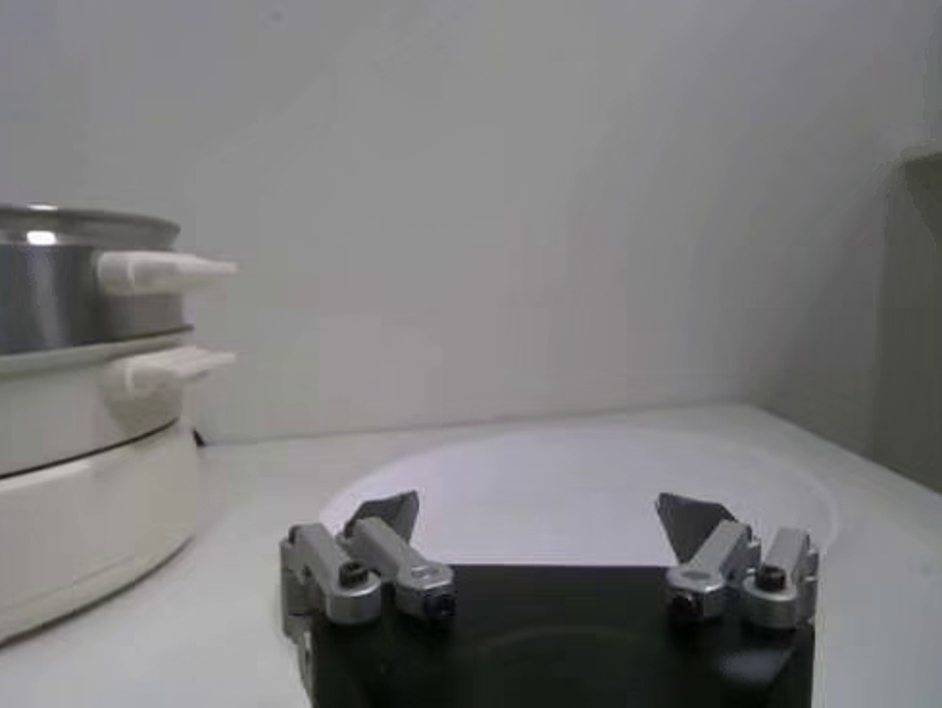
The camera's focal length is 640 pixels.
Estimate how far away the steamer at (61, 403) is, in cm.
33.6
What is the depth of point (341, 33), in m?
0.673
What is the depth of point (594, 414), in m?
0.748
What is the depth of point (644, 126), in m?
0.706
